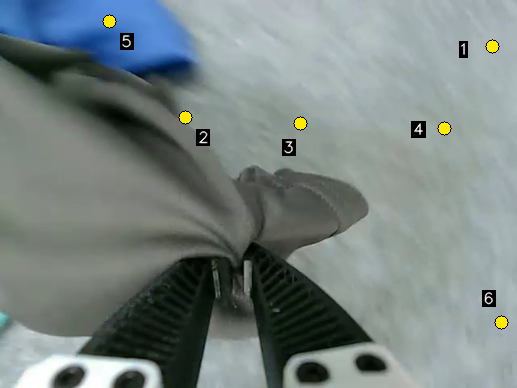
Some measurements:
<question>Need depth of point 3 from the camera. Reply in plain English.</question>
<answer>In this image, the depth of point 3 is roughly 261 mm.</answer>
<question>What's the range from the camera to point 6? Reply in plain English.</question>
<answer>Point 6 is at a depth of 286 mm.</answer>
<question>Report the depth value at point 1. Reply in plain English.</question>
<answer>In camera coordinates, point 1 has a depth of 269 mm.</answer>
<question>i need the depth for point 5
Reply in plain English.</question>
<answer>The estimated depth of point 5 from the camera is 239 mm.</answer>
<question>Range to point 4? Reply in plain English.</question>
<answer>The depth of point 4 is 270 mm.</answer>
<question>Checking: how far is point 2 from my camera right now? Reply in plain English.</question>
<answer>The distance between the lens and point 2 is 253 mm.</answer>
